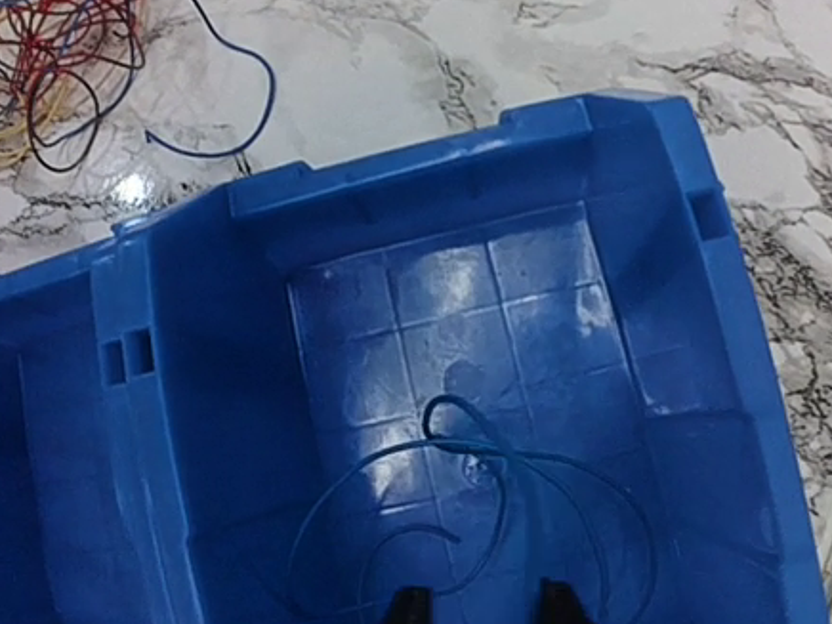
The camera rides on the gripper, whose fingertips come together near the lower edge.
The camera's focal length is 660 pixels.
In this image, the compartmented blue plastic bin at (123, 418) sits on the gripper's left.
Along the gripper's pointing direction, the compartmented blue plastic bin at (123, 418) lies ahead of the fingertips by 2.1 inches.
